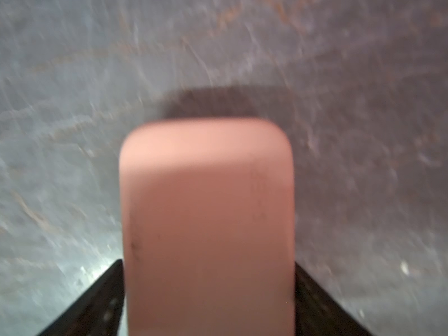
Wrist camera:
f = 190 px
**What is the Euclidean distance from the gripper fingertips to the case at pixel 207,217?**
3.8cm

